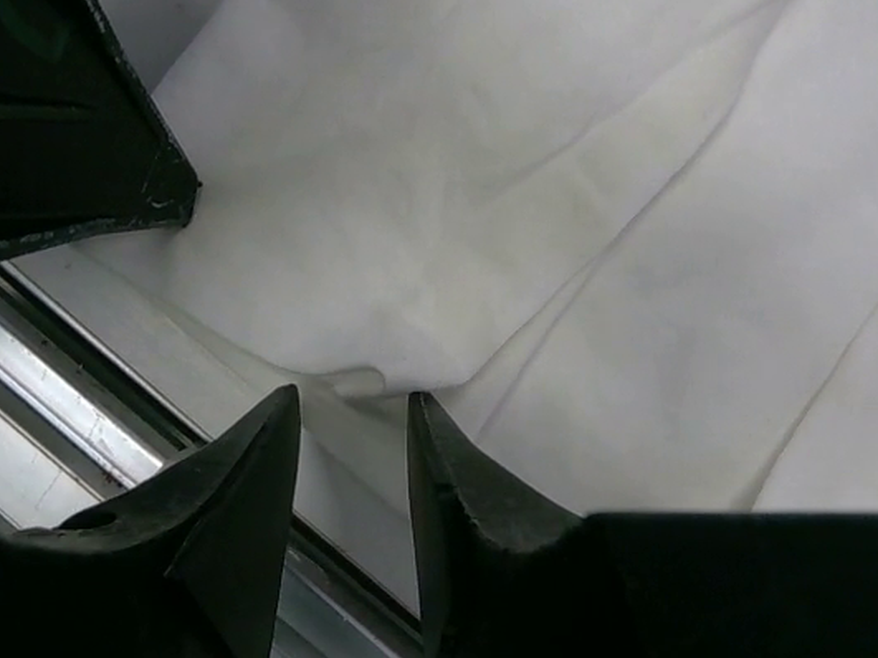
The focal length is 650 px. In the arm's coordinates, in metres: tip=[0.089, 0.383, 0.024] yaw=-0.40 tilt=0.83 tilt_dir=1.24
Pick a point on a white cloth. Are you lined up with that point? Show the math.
White cloth: pixel (556, 179)
Going straight down, the gripper lands at: (357, 395)
Error right in the picture ≈ 0.048 m
Error up in the picture ≈ 0.053 m
Picture right, in the arm's axes = (cos(yaw), sin(yaw)) = (cos(-0.40), sin(-0.40)) = (0.921, -0.389)
Picture up, in the arm's axes = (-sin(yaw), cos(yaw)) = (0.389, 0.921)
Move = error right · picture right + error up · picture up = 0.048 · (0.921, -0.389) + 0.053 · (0.389, 0.921) = (0.065, 0.030) m
Goal = tip + move = (0.089, 0.383) + (0.065, 0.030) = (0.154, 0.413) m
Distance to move = √(0.065² + 0.030²) = 0.072 m
Lined up (within 0.02 m)? 0.072 ≥ 0.02, so no
